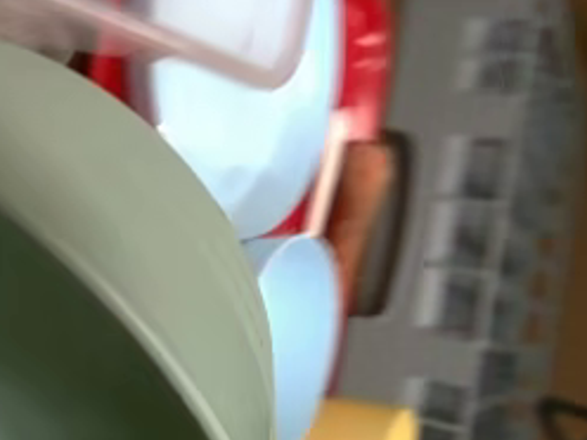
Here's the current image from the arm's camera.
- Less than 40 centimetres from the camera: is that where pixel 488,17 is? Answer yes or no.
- No
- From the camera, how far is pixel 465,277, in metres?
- 0.575 metres
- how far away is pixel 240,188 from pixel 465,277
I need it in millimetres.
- 241 millimetres
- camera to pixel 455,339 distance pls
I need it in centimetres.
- 57.1 centimetres
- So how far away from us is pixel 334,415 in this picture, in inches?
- 17.5 inches
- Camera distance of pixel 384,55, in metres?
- 0.553 metres
